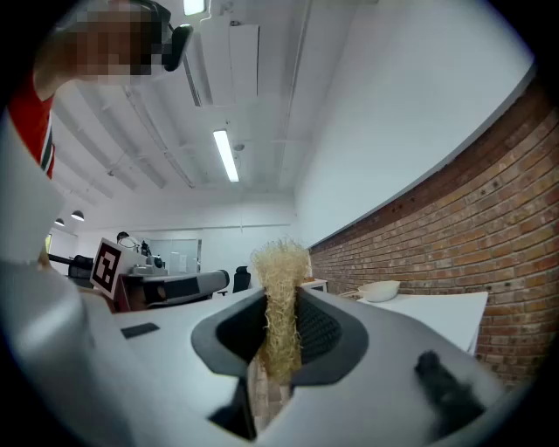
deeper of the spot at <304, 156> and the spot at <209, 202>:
The spot at <209, 202>.
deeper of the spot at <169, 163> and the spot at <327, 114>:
The spot at <169, 163>.
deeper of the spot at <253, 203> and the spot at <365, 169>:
The spot at <253, 203>.
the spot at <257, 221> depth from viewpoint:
11.0 feet.
